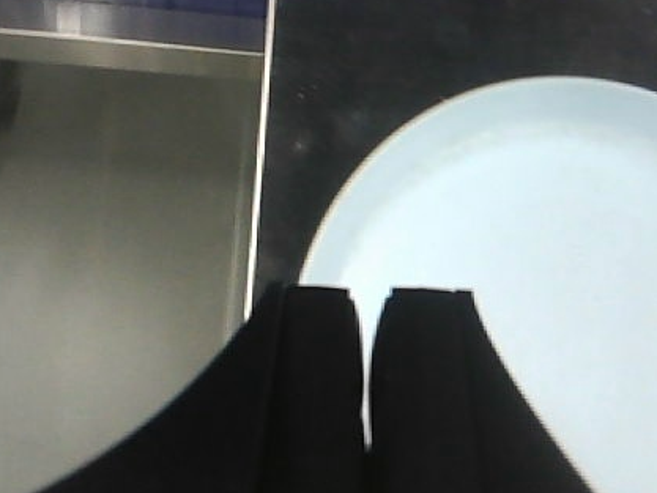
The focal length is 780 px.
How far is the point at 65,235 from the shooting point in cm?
109.2

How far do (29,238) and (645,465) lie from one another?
0.990 meters

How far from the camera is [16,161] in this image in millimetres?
1114

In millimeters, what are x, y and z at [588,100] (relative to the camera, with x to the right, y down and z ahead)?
(87, -49, 256)

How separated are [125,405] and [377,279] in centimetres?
87.8

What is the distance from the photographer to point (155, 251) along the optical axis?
1.100 m

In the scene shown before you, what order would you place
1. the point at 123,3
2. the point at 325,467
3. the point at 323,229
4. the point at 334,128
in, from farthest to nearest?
the point at 123,3 > the point at 334,128 > the point at 323,229 > the point at 325,467

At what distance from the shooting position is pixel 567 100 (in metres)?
0.255

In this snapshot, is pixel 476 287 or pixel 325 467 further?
pixel 476 287

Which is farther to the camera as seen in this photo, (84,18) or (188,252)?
(188,252)

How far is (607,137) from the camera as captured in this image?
0.261m

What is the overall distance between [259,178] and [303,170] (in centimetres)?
1.4

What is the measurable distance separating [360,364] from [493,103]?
171mm

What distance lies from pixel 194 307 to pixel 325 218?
86.3 centimetres

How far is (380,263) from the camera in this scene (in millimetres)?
242

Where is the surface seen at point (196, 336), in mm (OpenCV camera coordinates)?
(-179, 120, 1077)

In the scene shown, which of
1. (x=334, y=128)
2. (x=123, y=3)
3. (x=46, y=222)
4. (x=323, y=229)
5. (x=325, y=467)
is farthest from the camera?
(x=46, y=222)

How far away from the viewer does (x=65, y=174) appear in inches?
43.93

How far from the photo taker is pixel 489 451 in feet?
0.278

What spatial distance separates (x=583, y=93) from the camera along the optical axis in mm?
254

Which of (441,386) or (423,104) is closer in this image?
(441,386)

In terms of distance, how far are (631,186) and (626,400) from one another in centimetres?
7.0

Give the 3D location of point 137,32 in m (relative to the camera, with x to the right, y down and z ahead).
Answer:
(-0.182, -0.205, 0.734)
